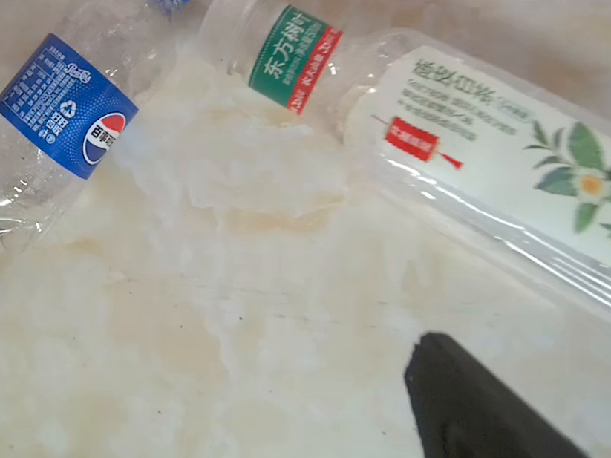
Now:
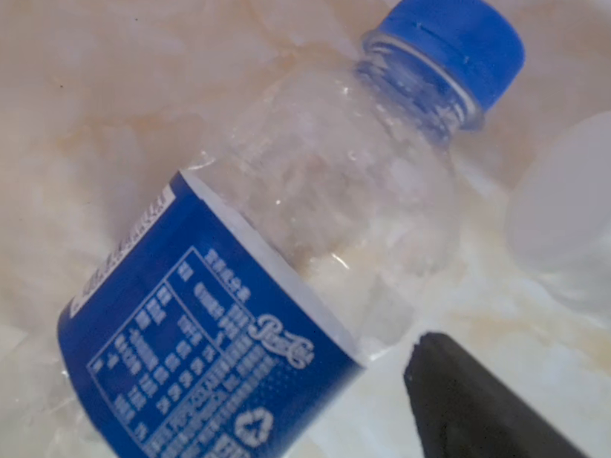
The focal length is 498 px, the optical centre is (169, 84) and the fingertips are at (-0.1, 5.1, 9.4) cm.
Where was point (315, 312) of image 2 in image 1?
[93, 63]
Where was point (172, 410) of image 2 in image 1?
[34, 104]
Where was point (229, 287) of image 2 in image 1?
[57, 57]
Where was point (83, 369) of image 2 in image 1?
[0, 101]
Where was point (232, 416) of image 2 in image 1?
[58, 104]
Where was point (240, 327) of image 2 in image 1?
[61, 69]
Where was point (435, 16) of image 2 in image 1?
out of view
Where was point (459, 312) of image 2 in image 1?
[207, 109]
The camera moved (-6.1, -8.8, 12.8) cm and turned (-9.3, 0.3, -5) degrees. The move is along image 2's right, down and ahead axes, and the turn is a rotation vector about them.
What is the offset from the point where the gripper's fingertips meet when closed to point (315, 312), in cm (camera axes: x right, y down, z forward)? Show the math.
Same point in image 1: (93, 63)
Lens distortion: small
Corrected for the turn = (93, 63) rotated by (9.3, -0.3, 5) degrees = (94, -26)
Parallax in y = -26 − 312 = -338 px
Pixels from centre = -26 − 84 = -110 px
Depth = (focal length × move down − pixels from centre × move ahead) / parallax = (498 × (-8.8) − (-110) × 12.8) / (-338) = (-4382.4 − (-1408)) / (-338) = -2974.4 / (-338) = 8.8 cm
Right of the camera ≈ 2.6 cm
Down from the camera ≈ 3.8 cm
From the fingertips = (right, down, depth) − fingertips = (2.6, 3.8, 8.8) − (-0.1, 5.1, 9.4) = (2.7, -1.3, -0.6) cm
Between the fingers? maybe
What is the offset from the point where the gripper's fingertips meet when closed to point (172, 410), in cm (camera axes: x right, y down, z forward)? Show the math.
Same point in image 1: (34, 104)
Lens distortion: small
Corrected for the turn = (34, 104) rotated by (9.3, -0.3, 5) degrees = (32, 11)
Parallax in y = 11 − 410 = -399 px
Pixels from centre = 11 − 84 = -73 px
Depth = (focal length × move down − pixels from centre × move ahead) / parallax = (498 × (-8.8) − (-73) × 12.8) / (-399) = (-4382.4 − (-934.4)) / (-399) = -3448 / (-399) = 8.6 cm
Right of the camera ≈ 0.0 cm
Down from the camera ≈ 5.3 cm
From the fingertips = (right, down, depth) − fingertips = (0.0, 5.3, 8.6) − (-0.1, 5.1, 9.4) = (0.1, 0.2, -0.8) cm
Between the fingers? yes
